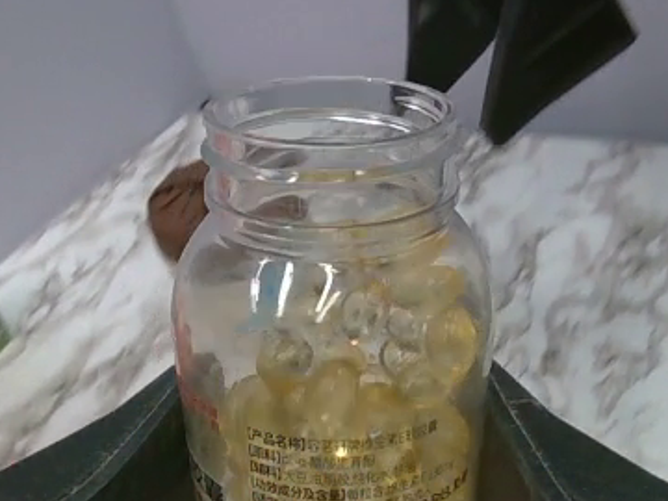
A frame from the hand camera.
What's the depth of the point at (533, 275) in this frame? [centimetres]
approx. 55.8 centimetres
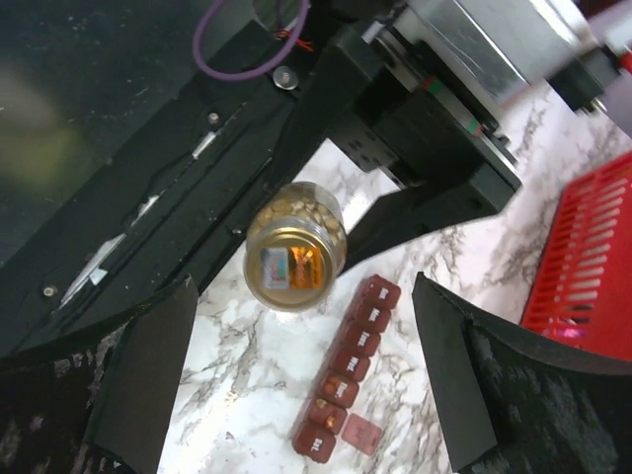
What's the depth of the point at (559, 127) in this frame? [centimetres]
approx. 58.5 centimetres
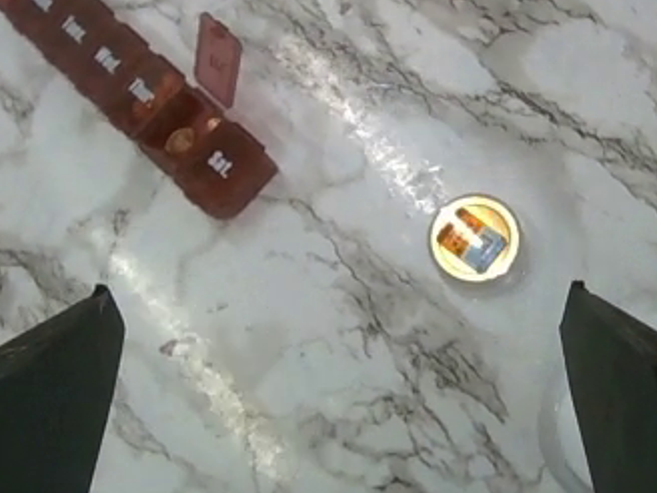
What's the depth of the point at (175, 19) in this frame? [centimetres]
approx. 40.8 centimetres
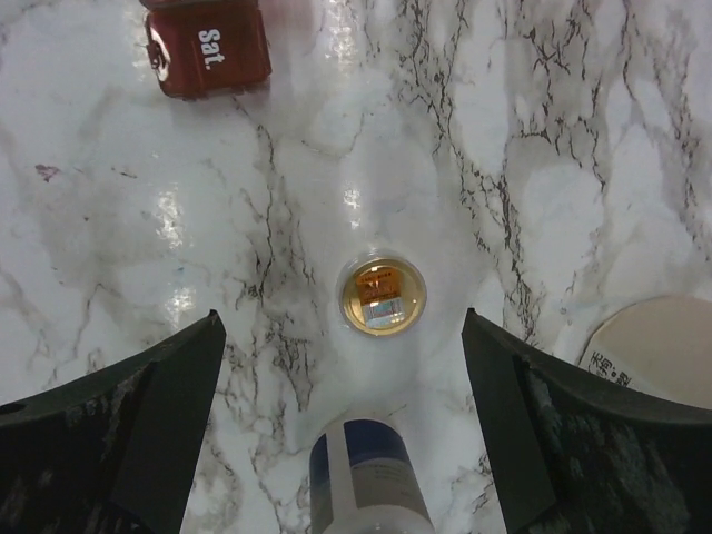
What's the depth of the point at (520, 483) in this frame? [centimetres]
approx. 9.9 centimetres
